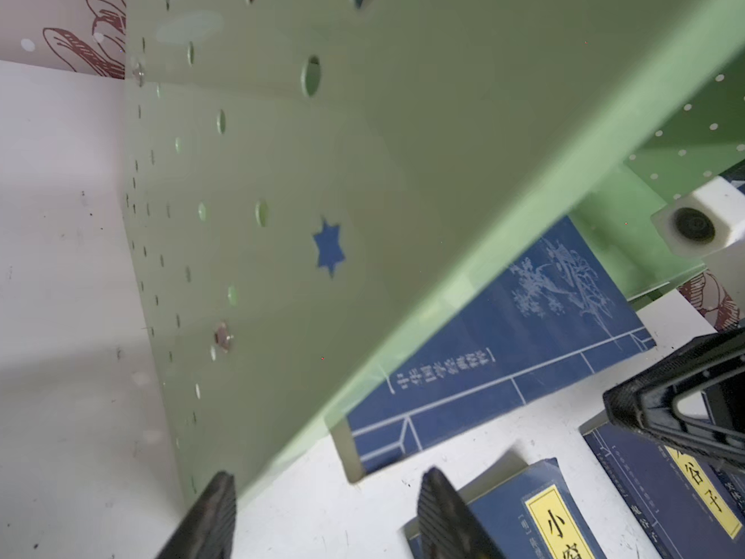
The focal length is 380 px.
Cropping in from just one edge, from which edge, bottom or top, would the yellow label near (568, 546) survive longer than the navy book near (549, 325)?
A. top B. bottom
-> A. top
Would it be incorrect to say the yellow label near (568, 546) sits farther from the lens than the navy book near (549, 325)?
A. no B. yes
-> A. no
Is `depth(the yellow label near (568, 546)) - depth(the navy book near (549, 325))` positive or negative?
A. negative B. positive
-> B. positive
Which of the yellow label near (568, 546) or the navy book near (549, 325) survives longer if the picture is cropped upward from its bottom?
A. the navy book B. the yellow label
-> A. the navy book
